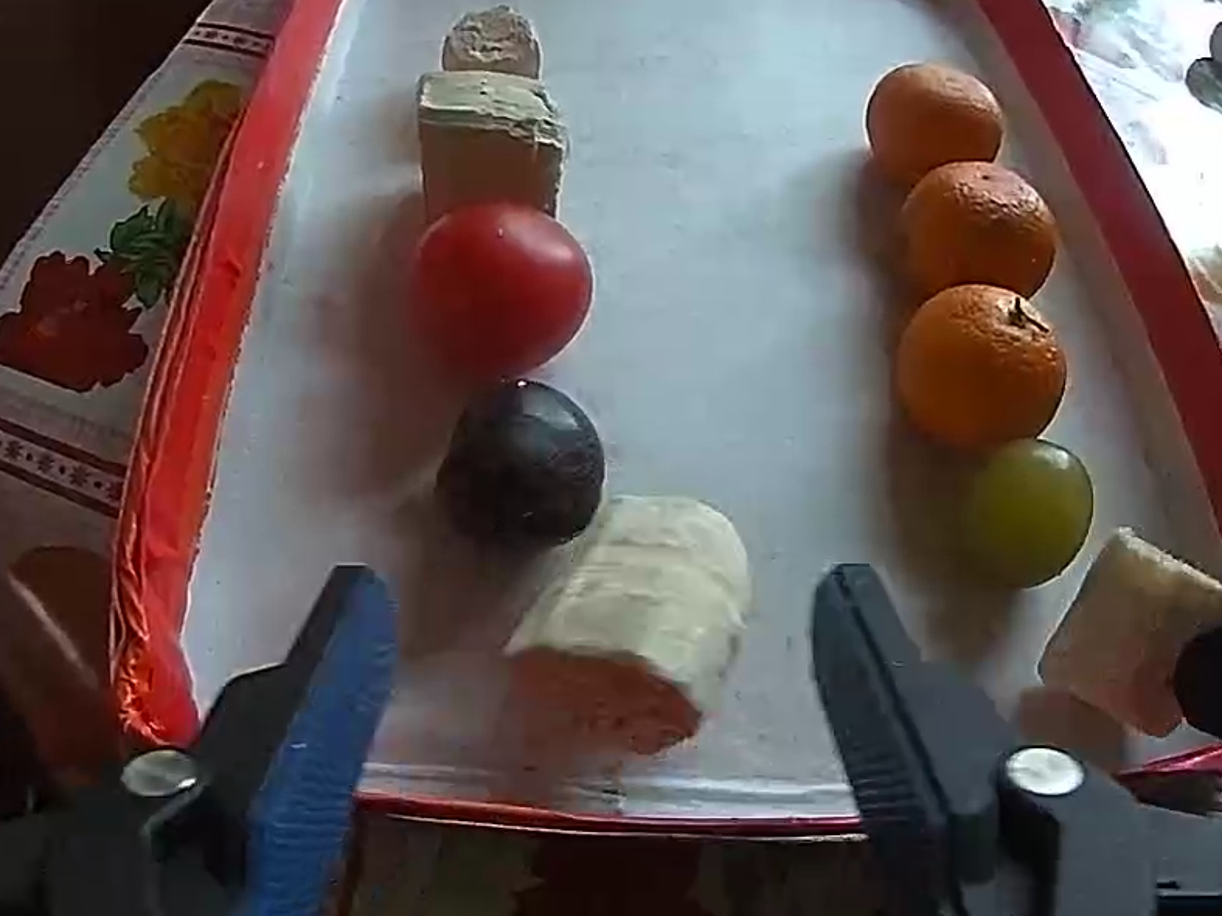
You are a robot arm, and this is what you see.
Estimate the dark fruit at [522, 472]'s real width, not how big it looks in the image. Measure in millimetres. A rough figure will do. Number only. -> 25
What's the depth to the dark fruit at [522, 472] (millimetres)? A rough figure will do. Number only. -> 143
